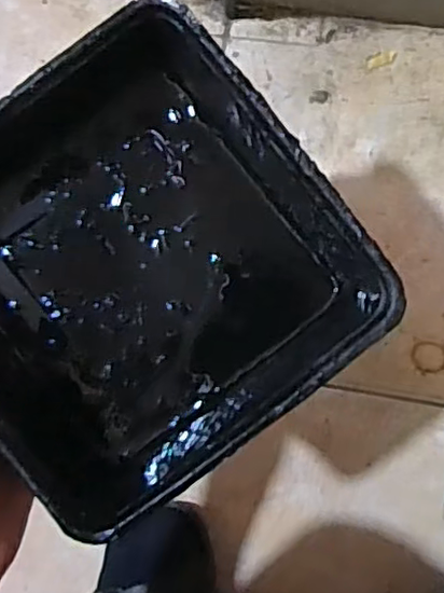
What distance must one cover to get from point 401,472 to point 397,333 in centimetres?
12.7

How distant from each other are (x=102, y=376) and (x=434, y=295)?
0.380 meters

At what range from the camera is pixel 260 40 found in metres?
0.661

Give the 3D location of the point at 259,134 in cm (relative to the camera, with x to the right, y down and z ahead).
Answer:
(1.8, -7.9, 33.6)

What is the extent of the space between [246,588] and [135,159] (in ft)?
1.452

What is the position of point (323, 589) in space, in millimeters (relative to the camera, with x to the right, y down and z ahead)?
(92, 268, 664)

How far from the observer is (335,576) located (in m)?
0.666

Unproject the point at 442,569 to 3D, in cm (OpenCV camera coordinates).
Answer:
(19.8, 24.5, 65.9)

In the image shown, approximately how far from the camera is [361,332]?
0.334 metres

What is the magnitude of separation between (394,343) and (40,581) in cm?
40.8

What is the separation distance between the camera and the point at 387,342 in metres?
0.661

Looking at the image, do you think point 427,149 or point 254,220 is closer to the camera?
point 254,220

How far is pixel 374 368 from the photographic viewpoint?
2.166 ft

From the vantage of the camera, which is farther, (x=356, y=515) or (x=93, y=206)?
(x=356, y=515)

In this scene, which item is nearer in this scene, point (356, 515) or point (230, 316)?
point (230, 316)

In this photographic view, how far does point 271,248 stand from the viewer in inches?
15.39

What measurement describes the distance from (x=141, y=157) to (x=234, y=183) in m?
0.055

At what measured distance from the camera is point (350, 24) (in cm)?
66.0

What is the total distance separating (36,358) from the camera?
385mm

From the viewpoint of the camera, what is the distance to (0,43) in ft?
2.193

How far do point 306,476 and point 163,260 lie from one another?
347mm
